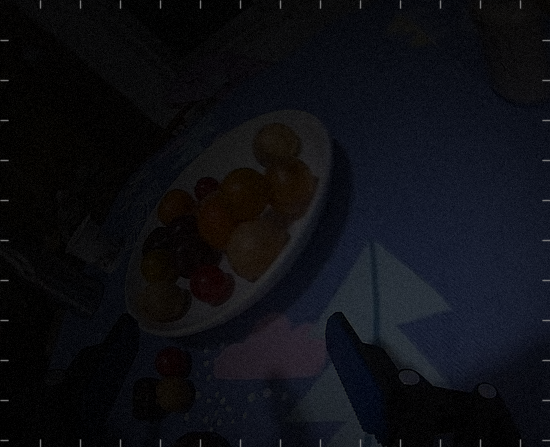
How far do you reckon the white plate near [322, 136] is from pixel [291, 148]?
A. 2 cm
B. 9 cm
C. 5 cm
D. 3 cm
C
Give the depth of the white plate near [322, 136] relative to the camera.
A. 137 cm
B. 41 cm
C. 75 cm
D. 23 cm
D
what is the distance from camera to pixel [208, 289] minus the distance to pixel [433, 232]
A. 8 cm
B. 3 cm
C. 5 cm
C
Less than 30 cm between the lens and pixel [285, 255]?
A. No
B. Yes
B
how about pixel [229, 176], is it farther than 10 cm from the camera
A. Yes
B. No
A
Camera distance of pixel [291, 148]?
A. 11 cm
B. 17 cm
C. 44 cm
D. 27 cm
D
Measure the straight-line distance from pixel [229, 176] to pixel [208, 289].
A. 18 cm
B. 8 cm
B
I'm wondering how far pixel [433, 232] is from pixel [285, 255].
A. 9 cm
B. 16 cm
A
